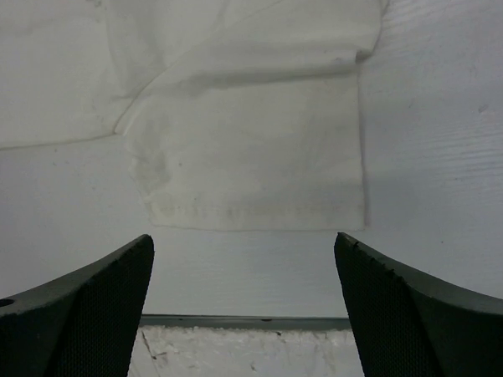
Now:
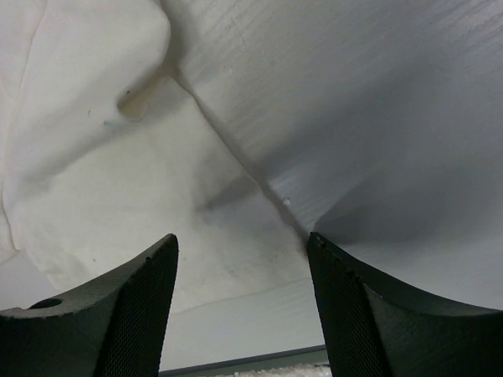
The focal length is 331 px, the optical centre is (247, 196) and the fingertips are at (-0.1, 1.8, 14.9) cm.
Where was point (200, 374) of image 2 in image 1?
[161, 322]
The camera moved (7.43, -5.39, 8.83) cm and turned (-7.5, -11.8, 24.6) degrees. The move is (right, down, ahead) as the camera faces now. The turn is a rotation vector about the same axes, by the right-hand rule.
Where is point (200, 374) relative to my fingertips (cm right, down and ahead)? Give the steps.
Match in image 1: (161, 322)
Lens distortion: small
Without the rotation = (161, 322) rotated by (7.5, 11.8, -24.6) degrees = (279, 283)
Parallax in y = 283 - 374 = -91 px
Pixels from centre = 283 - 196 = 87 px
Depth = (focal length · move down - pixels from centre · move ahead) / parallax = (331 · (-5.39) - 87 · 8.83) / (-91) = (-1784.09 - 768.21) / (-91) = -2552.3 / (-91) = 28.0 cm
Right of the camera ≈ -4.1 cm
Down from the camera ≈ 15.2 cm
From the fingertips = (right, down, depth) - fingertips = (-4.1, 15.2, 28.0) - (-0.1, 1.8, 14.9) = (-4.0, 13.4, 13.1) cm
Would closing now pinch that exact spot? no
